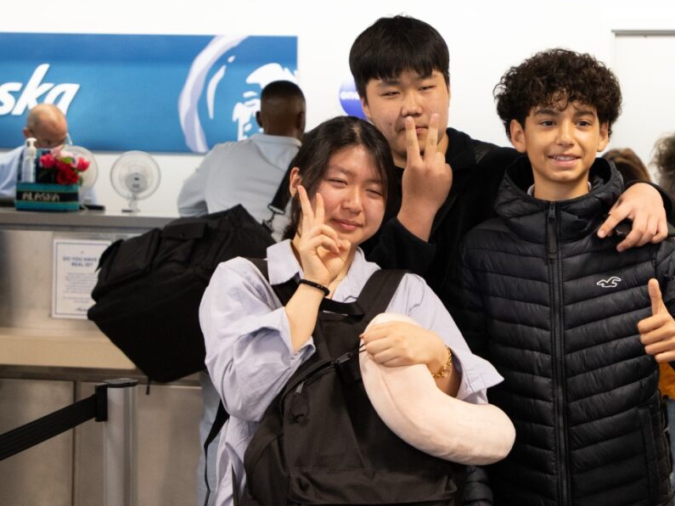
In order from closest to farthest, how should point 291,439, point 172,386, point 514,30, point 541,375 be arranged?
point 291,439 < point 541,375 < point 172,386 < point 514,30

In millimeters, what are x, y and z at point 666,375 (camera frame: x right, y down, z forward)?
(1128, 420, 3522)

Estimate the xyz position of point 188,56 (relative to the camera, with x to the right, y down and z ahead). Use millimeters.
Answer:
(-1000, -1329, 7244)

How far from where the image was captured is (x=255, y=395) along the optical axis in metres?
1.59

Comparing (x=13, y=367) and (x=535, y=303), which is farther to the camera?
(x=13, y=367)

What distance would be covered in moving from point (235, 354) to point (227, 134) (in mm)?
5703

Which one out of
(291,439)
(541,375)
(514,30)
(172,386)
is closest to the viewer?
(291,439)

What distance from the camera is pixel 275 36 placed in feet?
23.6

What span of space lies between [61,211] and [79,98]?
308cm

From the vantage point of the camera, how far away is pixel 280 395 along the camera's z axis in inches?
62.7

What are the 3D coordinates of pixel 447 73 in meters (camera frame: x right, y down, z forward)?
(0.23, -0.37, 2.15)

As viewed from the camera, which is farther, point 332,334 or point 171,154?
point 171,154

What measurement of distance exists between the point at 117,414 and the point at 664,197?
56.3 inches

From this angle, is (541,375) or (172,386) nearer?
(541,375)

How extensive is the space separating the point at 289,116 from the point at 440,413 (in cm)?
282

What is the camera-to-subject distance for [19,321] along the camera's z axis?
453cm

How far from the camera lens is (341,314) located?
1.67 metres

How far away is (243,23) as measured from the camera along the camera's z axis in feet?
24.0

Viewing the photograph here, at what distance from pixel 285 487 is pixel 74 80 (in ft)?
20.7

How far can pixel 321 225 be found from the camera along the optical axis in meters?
1.64

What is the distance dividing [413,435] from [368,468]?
0.28 feet

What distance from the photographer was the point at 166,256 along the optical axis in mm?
3440

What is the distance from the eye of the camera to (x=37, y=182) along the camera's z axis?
4.58 meters
